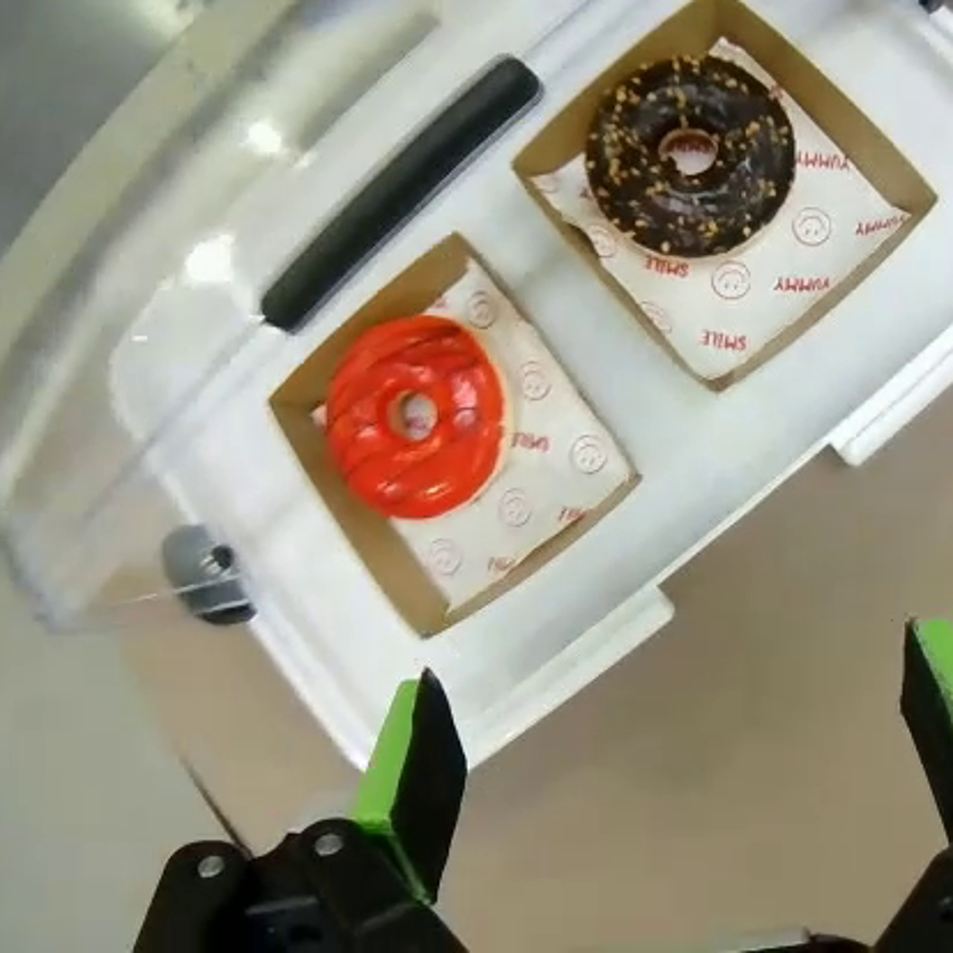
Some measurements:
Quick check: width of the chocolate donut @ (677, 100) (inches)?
3.6 in
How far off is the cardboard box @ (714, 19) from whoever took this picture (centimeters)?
35.5 cm
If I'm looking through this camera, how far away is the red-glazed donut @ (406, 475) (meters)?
0.372 m
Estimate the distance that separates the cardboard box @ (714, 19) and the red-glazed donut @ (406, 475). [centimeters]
25.3 cm
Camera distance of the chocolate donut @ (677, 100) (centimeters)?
34.9 cm
